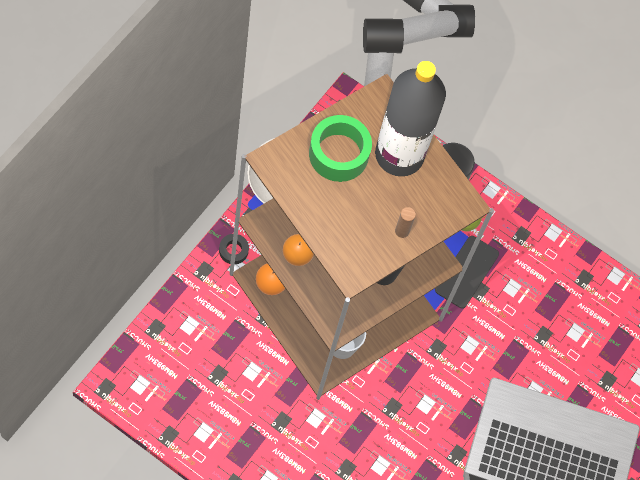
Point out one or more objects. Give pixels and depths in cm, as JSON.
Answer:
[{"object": "phone", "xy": [472, 274], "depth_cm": 340.6}, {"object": "laptop", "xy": [546, 439], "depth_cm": 328.0}]

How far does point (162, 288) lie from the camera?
334.3 centimetres

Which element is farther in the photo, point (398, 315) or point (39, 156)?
point (398, 315)

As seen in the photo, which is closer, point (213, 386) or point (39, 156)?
point (39, 156)

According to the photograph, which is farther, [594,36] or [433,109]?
[594,36]

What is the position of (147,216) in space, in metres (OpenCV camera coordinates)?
(-0.416, -0.057, 3.958)

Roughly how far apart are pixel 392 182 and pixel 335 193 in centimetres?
10.3

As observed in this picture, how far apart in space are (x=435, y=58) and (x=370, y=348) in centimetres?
153.4

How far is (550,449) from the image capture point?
3.27m

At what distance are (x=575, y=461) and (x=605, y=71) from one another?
172.0cm

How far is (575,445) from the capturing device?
3281mm

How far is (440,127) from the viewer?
457.0 cm

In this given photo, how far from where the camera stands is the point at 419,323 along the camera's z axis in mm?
3356

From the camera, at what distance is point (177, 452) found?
3.21m

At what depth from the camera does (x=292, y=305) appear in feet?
10.98

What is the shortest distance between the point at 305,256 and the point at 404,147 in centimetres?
38.0

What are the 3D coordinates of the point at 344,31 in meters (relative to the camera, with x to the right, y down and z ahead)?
(0.070, -0.593, 4.660)

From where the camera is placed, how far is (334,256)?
2.79 metres
